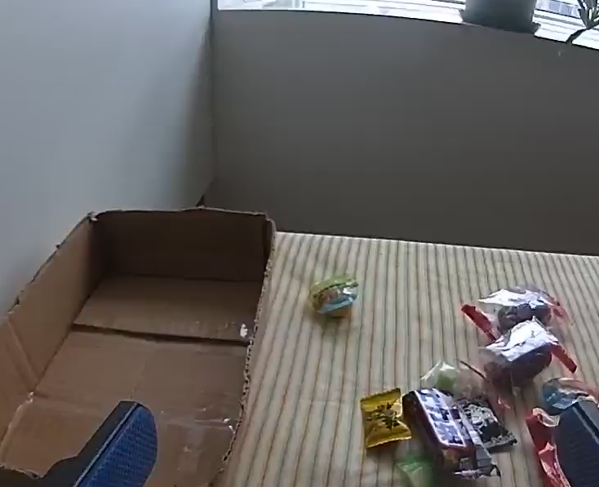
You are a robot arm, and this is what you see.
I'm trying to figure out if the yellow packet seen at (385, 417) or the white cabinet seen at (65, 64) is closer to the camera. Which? yellow packet
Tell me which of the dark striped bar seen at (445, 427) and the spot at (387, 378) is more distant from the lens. spot at (387, 378)
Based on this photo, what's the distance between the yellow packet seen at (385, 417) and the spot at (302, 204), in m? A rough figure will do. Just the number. 0.68
